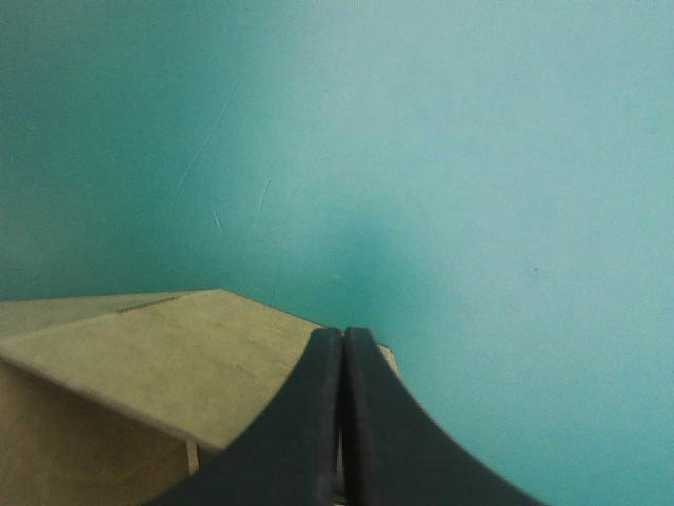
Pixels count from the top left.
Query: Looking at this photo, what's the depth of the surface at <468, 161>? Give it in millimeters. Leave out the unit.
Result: 288
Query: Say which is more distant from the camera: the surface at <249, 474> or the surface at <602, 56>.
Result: surface at <602, 56>
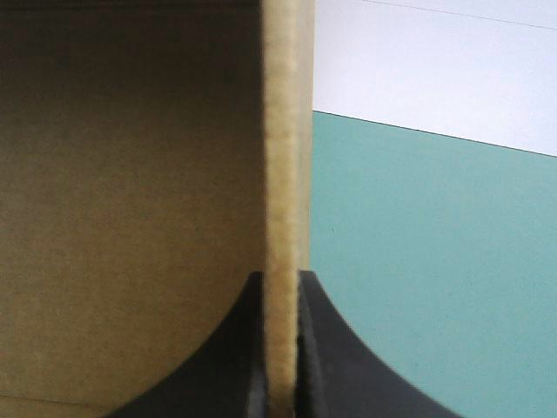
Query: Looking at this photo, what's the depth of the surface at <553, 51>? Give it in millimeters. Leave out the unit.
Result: 679
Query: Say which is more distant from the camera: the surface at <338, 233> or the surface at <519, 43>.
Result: surface at <519, 43>
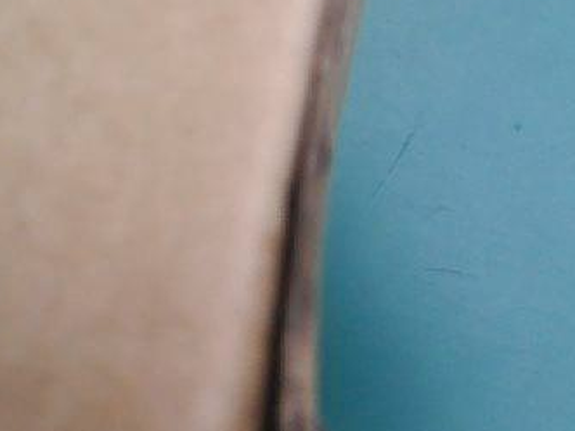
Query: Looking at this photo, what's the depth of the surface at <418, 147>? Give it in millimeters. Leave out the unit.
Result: 304
